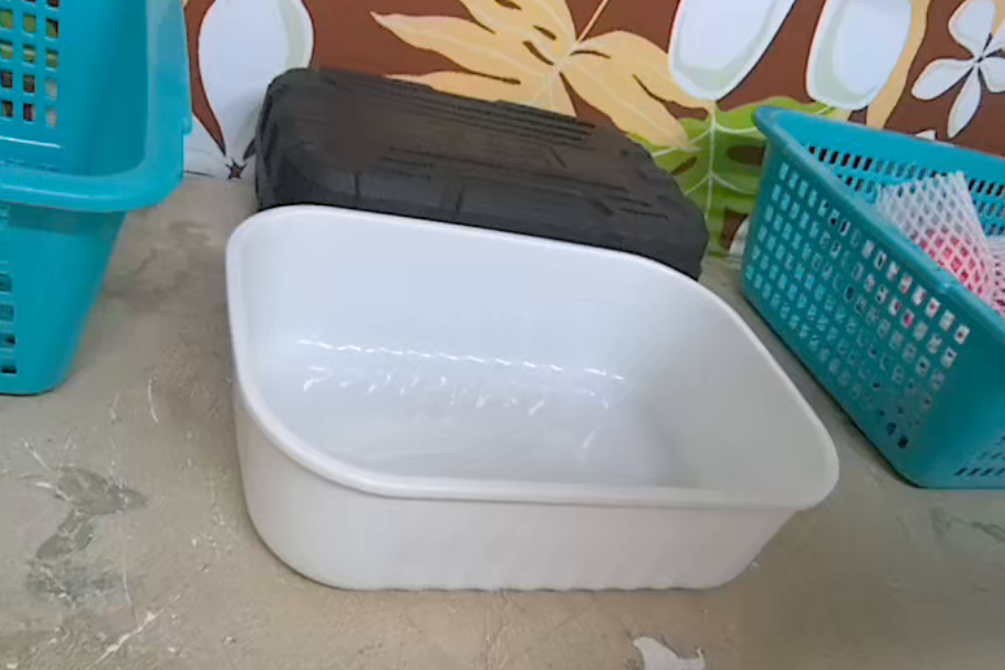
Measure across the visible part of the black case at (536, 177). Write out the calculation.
Actual span ≈ 24.4 cm
Opposite edges: (258, 132), (690, 202)
Span in pixels = √((690 − 258)² + (202 − 132)²) = 438 px
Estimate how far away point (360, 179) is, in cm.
41.0
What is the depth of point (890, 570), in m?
0.424
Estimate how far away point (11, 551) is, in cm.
28.9
